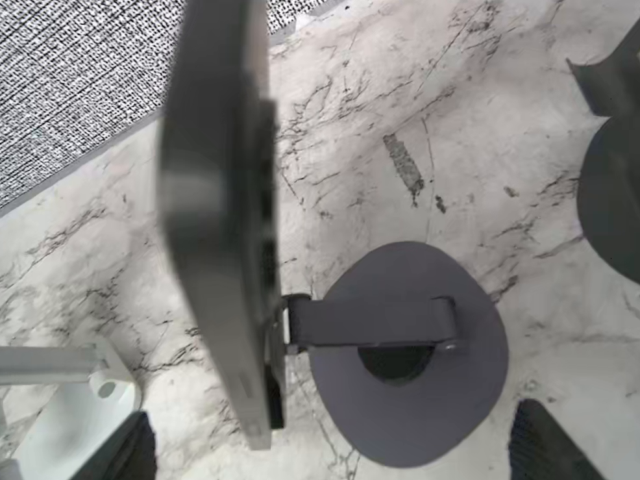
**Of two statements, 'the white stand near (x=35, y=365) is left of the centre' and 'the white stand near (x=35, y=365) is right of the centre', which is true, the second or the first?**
The first.

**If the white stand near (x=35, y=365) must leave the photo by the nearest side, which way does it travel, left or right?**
Left.

